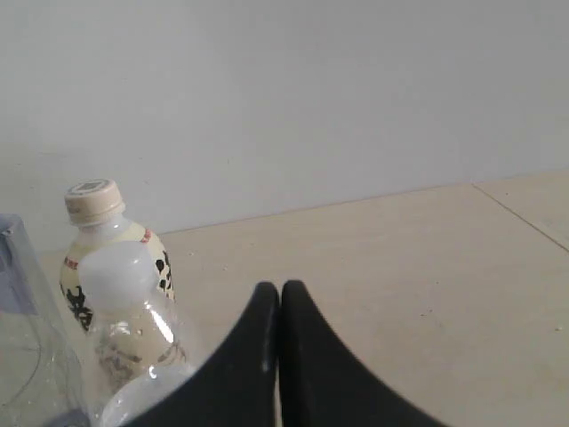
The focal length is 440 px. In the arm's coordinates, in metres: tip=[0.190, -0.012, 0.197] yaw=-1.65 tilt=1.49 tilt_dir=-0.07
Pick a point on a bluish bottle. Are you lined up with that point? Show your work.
Bluish bottle: pixel (18, 294)
Where the gripper would land if lowered straight down: below the picture
Offset right in the picture ~ -0.168 m
Offset up in the picture ~ 0.121 m
Picture right, in the arm's axes = (cos(yaw), sin(yaw)) = (cos(-1.65), sin(-1.65)) = (-0.079, -0.997)
Picture up, in the arm's axes = (-sin(yaw), cos(yaw)) = (0.997, -0.079)
Move = offset right * picture right + offset up * picture up = -0.168 * (-0.079, -0.997) + 0.121 * (0.997, -0.079) = (0.134, 0.158) m
New position = tip + move = (0.190, -0.012) + (0.134, 0.158) = (0.324, 0.146) m
Distance to move = sqrt(0.134**2 + 0.158**2) = 0.207 m
Lined up (within 0.02 m)? 0.207 >= 0.02, so no
